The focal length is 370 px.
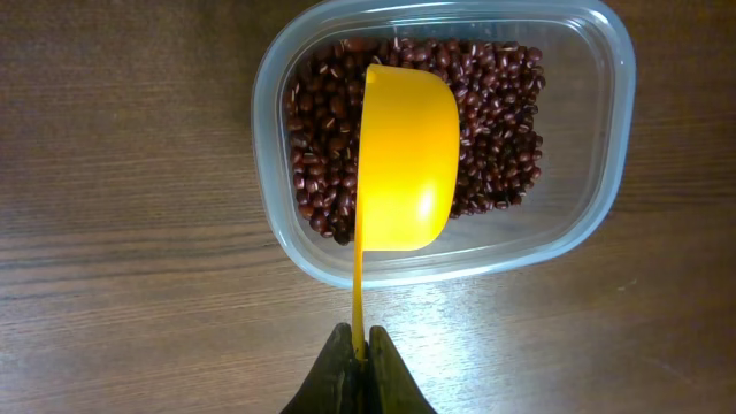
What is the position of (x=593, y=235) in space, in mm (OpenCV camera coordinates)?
(170, 21, 274)

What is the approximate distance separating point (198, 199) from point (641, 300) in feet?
1.132

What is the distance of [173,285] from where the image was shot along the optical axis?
8.80 inches

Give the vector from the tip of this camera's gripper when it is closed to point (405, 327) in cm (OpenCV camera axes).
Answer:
(2.9, 5.1, 17.1)

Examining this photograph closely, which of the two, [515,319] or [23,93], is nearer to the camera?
[23,93]

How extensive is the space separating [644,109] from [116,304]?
0.361 meters

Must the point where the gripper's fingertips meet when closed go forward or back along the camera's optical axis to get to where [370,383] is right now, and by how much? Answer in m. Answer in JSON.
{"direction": "back", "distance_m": 0.022}

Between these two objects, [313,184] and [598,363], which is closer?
[313,184]

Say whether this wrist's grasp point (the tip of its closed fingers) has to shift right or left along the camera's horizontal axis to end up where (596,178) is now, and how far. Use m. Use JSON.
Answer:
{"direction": "right", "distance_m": 0.110}

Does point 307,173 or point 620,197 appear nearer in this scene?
point 307,173

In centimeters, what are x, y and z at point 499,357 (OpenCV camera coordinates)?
(10.6, 11.9, 29.2)

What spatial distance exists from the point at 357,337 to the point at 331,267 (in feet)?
0.255

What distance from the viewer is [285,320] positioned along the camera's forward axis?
0.805 ft

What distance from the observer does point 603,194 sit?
174 mm

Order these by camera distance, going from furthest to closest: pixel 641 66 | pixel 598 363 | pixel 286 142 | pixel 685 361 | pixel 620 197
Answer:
pixel 685 361 > pixel 598 363 > pixel 620 197 > pixel 641 66 > pixel 286 142

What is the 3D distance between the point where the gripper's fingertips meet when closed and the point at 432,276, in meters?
0.082

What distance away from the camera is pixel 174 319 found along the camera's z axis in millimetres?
230

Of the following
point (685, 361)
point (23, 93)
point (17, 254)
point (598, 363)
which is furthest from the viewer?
point (685, 361)

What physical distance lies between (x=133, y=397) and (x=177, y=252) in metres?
0.108

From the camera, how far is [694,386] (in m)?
0.351

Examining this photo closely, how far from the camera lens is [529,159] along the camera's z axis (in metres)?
0.208

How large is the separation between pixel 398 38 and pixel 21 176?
20.3cm

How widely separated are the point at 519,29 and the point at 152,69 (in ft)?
0.593

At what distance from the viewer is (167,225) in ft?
0.698

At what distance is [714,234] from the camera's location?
11.71 inches

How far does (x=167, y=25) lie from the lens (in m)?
0.184

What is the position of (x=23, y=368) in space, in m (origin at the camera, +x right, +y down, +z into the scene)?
(-0.203, 0.097, 0.221)
